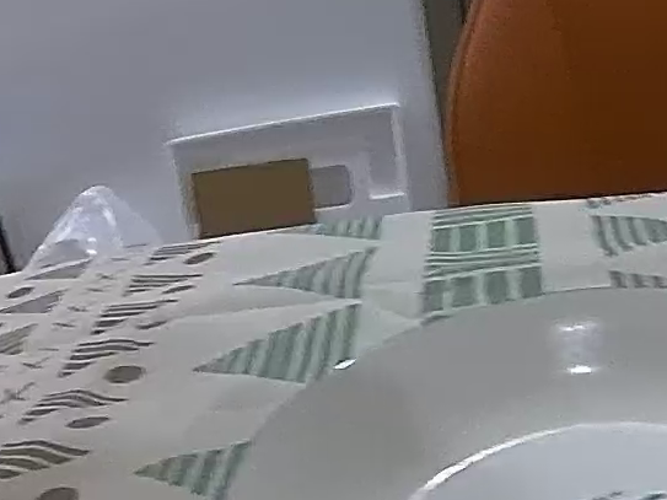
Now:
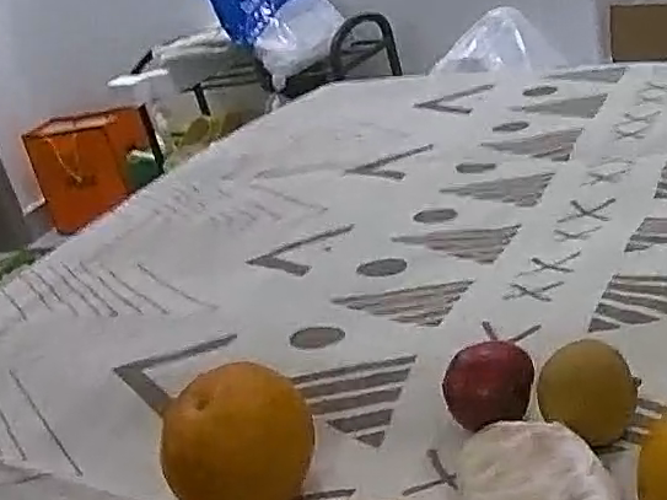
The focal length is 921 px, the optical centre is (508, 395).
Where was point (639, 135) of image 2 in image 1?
[71, 324]
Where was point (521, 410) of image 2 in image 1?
out of view
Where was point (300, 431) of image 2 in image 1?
out of view
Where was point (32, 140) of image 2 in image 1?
out of view
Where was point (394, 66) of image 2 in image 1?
[1, 255]
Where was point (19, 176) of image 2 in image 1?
out of view
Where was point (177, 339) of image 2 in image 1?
out of view
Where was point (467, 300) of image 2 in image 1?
out of view
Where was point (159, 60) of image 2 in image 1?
out of view
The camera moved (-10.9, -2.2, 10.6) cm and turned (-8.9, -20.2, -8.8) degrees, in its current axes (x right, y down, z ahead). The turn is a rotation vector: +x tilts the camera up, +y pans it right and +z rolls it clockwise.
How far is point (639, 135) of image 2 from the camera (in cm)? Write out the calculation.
Match in image 1: (71, 324)
Lens distortion: too large to triangulate
Depth by eye: about 39.0 cm
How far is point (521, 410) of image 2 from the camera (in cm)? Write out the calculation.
Match in image 1: out of view, so can't triangulate
Depth by eye: about 24.0 cm
